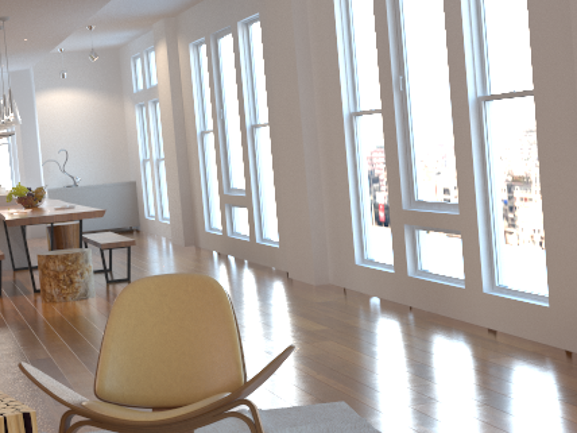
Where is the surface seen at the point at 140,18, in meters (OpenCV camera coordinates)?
(-1.70, -2.29, 13.71)

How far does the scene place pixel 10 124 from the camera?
10795mm

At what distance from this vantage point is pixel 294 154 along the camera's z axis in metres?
9.79

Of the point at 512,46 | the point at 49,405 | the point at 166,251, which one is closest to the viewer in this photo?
the point at 49,405

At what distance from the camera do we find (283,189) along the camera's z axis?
10.2m

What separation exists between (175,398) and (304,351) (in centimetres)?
252

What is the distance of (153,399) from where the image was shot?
431cm

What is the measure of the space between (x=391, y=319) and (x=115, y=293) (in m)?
3.25

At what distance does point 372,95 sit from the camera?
8717 mm

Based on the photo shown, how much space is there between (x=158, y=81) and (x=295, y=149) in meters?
5.26

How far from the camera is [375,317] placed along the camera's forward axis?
25.5 ft

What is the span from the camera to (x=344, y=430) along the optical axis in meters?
4.92

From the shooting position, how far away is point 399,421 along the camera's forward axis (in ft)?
16.5

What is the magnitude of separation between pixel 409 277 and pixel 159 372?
3.98 metres

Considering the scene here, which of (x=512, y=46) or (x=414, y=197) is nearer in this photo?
(x=512, y=46)

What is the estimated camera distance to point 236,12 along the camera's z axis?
11441mm

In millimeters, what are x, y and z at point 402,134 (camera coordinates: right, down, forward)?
(753, -549, 8087)

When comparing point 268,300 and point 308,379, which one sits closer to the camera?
point 308,379

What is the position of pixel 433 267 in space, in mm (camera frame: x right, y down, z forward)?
(937, 333, 7926)

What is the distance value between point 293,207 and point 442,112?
2644 millimetres

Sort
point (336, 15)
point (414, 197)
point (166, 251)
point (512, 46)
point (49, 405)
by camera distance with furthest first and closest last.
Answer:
point (166, 251), point (336, 15), point (414, 197), point (512, 46), point (49, 405)

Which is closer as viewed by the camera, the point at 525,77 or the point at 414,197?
the point at 525,77

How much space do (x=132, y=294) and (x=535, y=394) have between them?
193 cm
